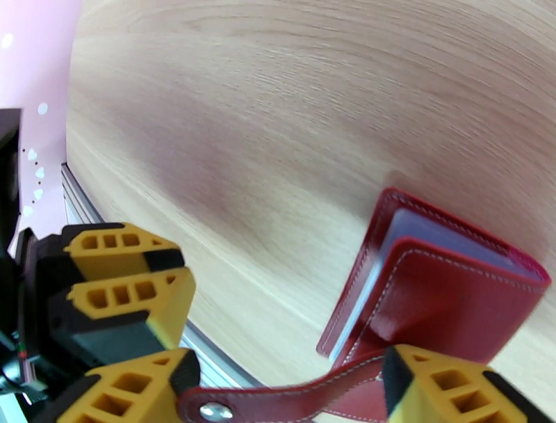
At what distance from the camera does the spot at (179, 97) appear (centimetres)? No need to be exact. 17
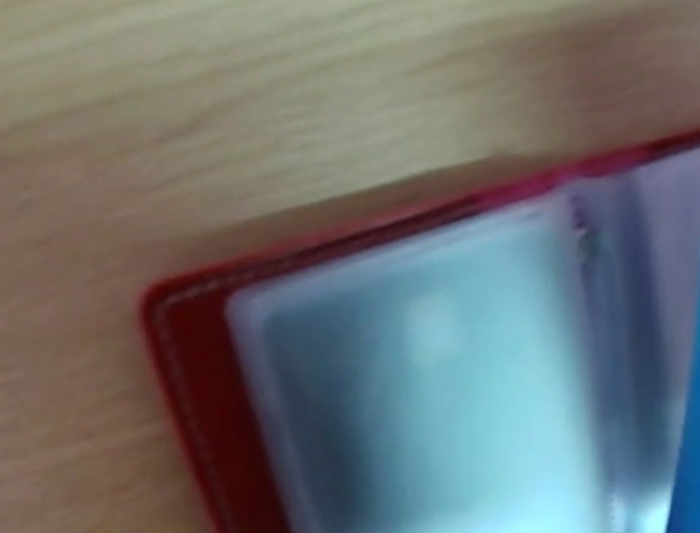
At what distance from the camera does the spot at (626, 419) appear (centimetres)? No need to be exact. 13
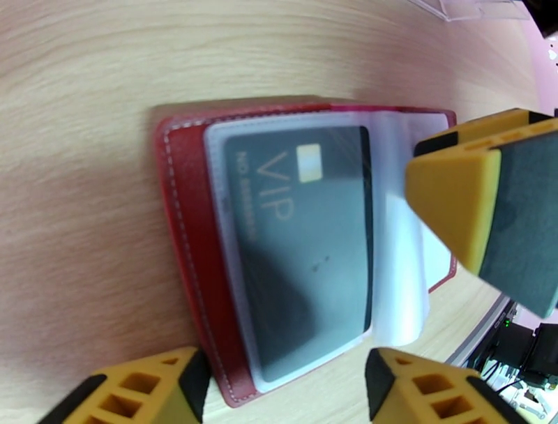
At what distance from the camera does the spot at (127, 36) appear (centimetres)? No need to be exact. 6
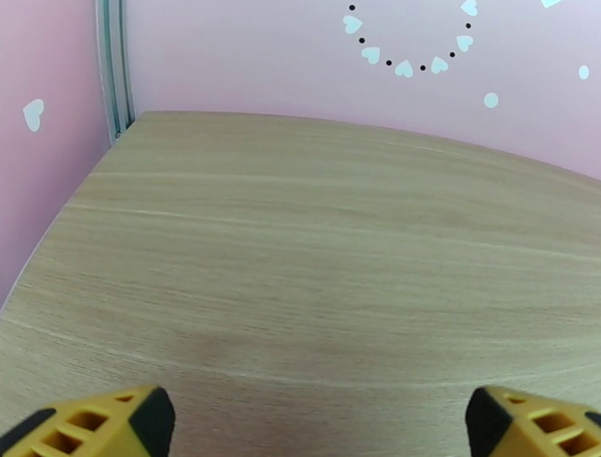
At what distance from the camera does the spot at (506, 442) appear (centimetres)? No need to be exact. 6
